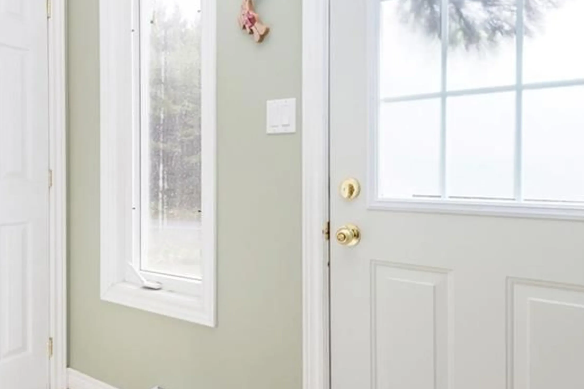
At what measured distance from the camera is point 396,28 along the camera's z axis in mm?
1372

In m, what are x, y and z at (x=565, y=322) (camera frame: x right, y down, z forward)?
(0.65, 0.30, 1.20)

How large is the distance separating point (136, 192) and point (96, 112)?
404mm

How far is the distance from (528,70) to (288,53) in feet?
2.28

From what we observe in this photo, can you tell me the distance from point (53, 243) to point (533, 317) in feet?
6.42

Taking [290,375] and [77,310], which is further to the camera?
[77,310]

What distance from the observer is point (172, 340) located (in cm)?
189

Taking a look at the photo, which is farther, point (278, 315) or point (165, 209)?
point (165, 209)

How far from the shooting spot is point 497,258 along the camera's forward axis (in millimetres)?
1263

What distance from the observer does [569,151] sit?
1183 mm

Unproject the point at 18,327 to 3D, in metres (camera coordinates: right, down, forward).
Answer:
(-1.22, 0.59, 2.06)

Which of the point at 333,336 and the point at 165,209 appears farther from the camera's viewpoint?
the point at 165,209

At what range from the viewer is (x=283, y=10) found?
1531 mm

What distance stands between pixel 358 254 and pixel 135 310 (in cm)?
107

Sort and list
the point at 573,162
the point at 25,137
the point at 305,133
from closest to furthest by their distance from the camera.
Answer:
1. the point at 573,162
2. the point at 305,133
3. the point at 25,137

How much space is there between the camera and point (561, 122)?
1.18m

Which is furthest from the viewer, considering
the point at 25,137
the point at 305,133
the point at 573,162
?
the point at 25,137

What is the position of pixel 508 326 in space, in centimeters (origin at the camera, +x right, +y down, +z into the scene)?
(54, 33, 126)

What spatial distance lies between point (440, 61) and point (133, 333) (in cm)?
161

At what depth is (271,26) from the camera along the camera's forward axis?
156 cm

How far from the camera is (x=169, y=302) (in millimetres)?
1894

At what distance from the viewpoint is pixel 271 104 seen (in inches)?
61.8

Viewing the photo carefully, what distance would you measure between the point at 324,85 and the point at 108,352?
154 cm
